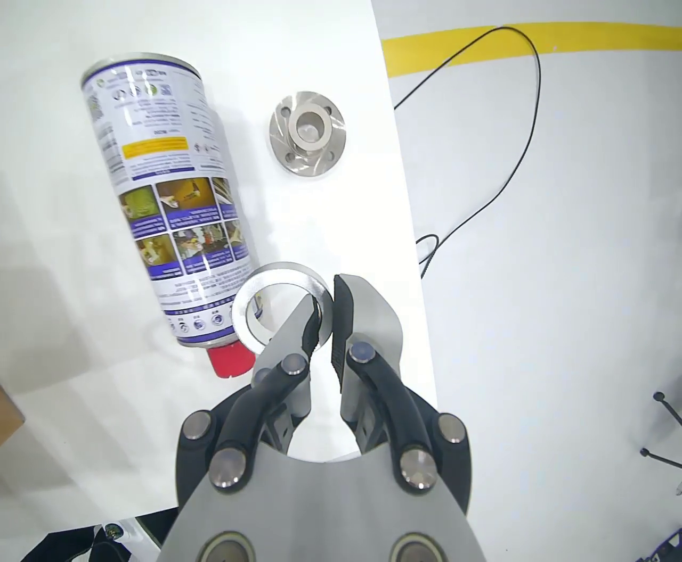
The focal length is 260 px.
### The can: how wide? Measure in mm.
61mm

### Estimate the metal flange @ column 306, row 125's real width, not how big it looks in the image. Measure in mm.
56mm

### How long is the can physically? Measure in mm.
166mm

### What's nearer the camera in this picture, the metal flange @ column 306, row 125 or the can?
The can

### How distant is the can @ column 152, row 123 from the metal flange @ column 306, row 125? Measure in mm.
96mm

